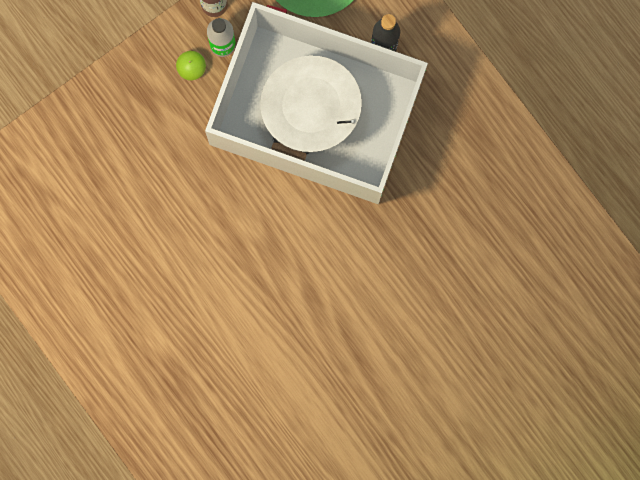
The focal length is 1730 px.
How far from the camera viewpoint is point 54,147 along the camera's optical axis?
3.87 m

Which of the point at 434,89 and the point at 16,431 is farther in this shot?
the point at 16,431

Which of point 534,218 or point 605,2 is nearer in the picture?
point 534,218

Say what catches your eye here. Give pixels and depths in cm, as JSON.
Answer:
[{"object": "bottle", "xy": [386, 33], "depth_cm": 371.5}]

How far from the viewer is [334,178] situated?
371.7 centimetres

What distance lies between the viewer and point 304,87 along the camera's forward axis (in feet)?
12.45

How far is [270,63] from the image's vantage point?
3890mm

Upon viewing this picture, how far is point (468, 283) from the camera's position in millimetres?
3836

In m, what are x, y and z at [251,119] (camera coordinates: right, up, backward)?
(-0.153, 0.270, -3.874)

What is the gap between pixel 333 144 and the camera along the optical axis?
3748 mm

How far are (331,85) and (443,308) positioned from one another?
1.806ft

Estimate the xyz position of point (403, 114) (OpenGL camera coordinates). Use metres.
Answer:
(0.187, 0.281, -3.878)

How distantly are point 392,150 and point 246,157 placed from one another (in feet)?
1.17

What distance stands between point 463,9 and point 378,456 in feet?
4.77

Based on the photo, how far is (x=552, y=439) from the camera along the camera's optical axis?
3.80m

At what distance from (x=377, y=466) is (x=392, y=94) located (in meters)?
0.83

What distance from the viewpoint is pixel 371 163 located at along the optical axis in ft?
12.68
